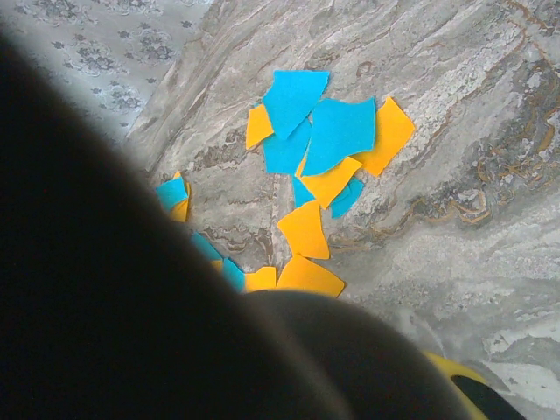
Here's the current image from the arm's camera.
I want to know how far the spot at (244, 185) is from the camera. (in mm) 369
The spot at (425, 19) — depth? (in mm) 240
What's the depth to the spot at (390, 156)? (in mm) 248
